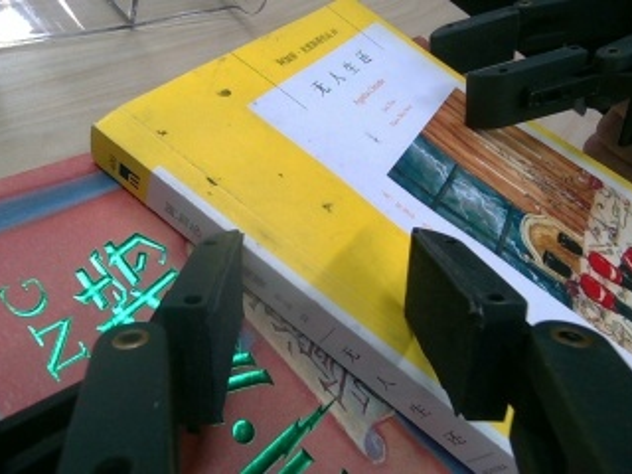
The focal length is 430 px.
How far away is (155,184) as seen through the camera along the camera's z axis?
9.9cm

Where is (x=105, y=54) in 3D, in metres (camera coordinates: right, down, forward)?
(-0.115, -0.100, 0.225)

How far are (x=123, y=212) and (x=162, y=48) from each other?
6.88 inches

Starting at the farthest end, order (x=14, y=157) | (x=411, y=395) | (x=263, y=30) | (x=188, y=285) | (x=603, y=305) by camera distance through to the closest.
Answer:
(x=263, y=30), (x=14, y=157), (x=603, y=305), (x=411, y=395), (x=188, y=285)

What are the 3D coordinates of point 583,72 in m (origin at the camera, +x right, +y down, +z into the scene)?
(0.098, -0.061, 0.164)

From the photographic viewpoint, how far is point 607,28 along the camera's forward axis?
0.20m

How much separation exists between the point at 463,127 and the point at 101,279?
0.14 m

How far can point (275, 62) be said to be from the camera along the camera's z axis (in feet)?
0.49

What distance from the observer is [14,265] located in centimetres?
9.3

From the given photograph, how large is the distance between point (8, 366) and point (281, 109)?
0.318ft

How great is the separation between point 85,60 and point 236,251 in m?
0.19

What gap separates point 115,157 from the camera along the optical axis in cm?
9.9

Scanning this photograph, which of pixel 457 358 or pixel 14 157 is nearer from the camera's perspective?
pixel 457 358

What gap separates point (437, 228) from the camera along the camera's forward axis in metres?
0.13

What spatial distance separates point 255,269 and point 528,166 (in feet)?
0.42

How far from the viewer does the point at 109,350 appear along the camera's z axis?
0.195 ft

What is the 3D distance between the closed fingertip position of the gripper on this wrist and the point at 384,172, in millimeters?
45

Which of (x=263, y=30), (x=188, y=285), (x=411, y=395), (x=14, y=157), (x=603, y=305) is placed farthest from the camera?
(x=263, y=30)

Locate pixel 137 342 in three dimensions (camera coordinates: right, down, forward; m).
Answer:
(-0.026, 0.016, 0.061)

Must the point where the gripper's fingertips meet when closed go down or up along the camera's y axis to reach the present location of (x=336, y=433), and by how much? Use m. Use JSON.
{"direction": "down", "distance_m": 0.041}

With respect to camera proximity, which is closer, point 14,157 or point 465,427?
point 465,427

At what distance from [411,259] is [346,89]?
3.43 inches

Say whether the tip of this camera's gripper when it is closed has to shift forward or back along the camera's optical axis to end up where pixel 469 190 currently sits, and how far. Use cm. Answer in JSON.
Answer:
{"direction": "forward", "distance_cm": 3.9}

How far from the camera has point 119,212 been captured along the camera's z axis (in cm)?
11.2

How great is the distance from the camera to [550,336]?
0.07 meters

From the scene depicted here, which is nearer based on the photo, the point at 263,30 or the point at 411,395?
the point at 411,395

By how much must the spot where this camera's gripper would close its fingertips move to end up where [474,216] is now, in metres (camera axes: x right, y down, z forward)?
(0.051, -0.014, 0.032)
